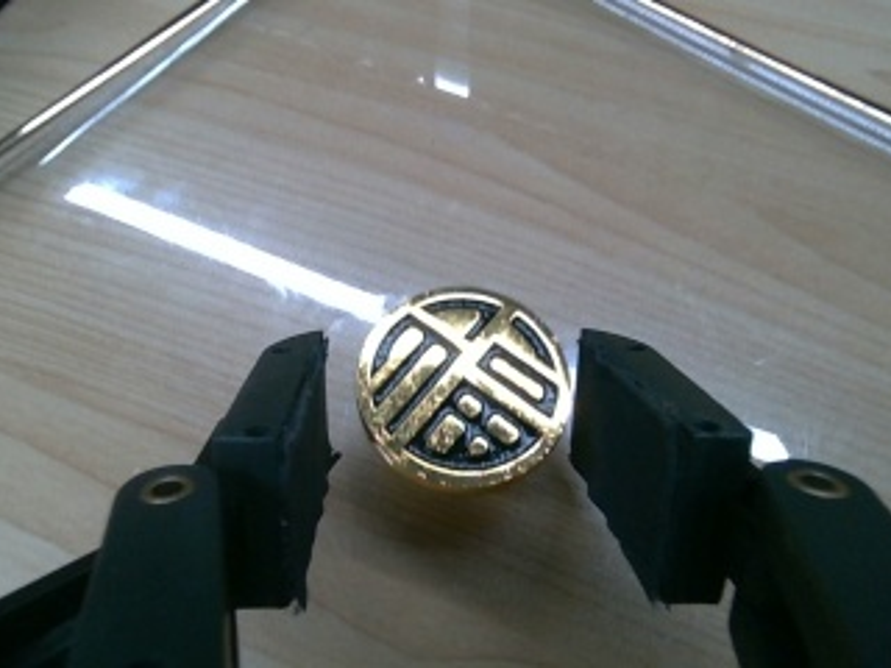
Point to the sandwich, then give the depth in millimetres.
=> I can't spot any sandwich.
